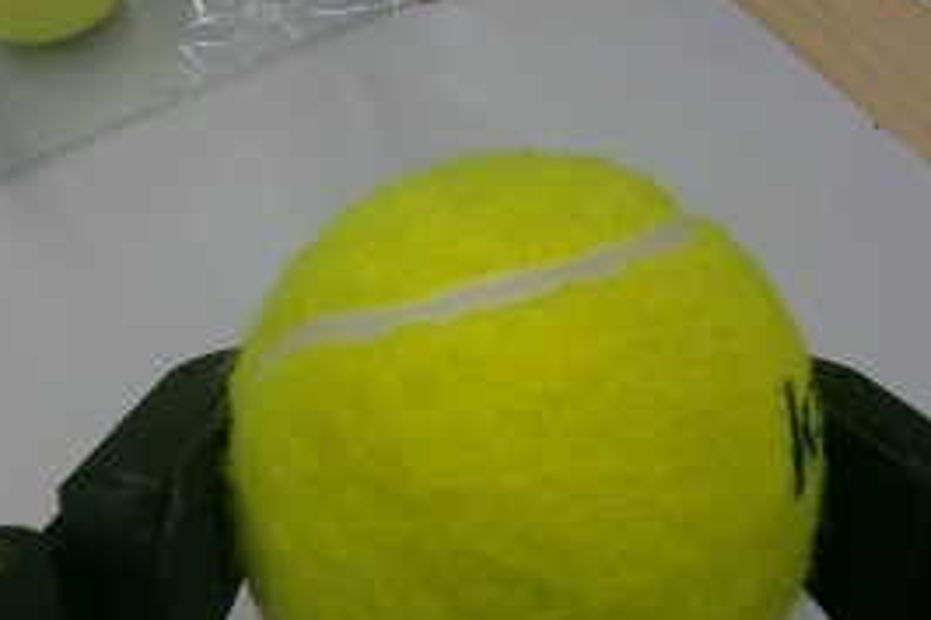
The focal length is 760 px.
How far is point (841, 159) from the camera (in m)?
0.250
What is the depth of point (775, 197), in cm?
24.3
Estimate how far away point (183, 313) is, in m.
0.218
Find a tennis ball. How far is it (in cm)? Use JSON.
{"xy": [530, 467], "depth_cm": 6.4}
